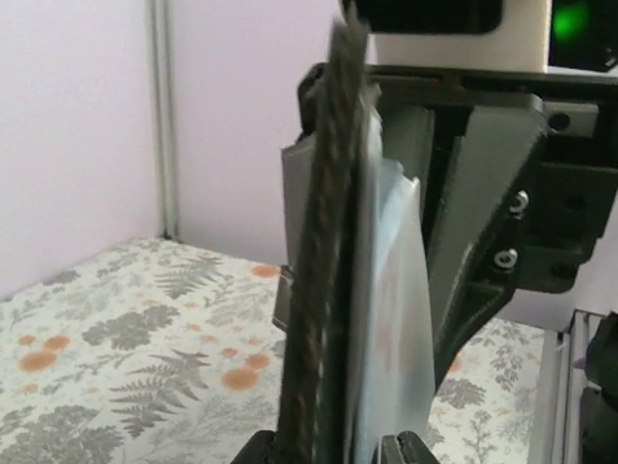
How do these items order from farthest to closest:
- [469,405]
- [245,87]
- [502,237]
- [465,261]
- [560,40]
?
[245,87] > [469,405] > [560,40] > [502,237] > [465,261]

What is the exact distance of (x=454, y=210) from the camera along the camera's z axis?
0.139 metres

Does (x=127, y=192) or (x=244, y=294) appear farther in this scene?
(x=127, y=192)

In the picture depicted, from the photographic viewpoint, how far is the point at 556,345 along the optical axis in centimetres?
73.1

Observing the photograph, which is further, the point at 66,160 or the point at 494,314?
the point at 66,160

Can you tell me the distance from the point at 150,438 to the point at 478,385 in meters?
0.368

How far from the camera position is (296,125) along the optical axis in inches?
36.02

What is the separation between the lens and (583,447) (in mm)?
534

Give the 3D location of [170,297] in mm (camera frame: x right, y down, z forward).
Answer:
(-200, 95, 812)

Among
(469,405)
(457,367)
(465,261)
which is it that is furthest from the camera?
(457,367)

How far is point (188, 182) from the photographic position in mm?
1040

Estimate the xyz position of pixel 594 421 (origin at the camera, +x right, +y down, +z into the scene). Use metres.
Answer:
(0.276, 0.184, 0.523)

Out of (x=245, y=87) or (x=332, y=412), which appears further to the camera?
(x=245, y=87)

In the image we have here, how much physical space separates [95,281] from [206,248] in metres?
0.255

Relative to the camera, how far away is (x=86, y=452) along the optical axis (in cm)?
52.0

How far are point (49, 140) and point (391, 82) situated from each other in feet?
2.503

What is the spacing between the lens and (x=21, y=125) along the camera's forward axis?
770mm

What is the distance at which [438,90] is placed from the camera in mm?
164

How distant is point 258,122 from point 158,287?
0.316m

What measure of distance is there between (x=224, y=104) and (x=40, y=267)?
15.34 inches

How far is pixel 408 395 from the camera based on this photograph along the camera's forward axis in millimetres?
113

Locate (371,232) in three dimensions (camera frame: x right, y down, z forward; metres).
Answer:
(0.008, 0.000, 0.075)

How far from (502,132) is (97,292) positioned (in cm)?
77.1
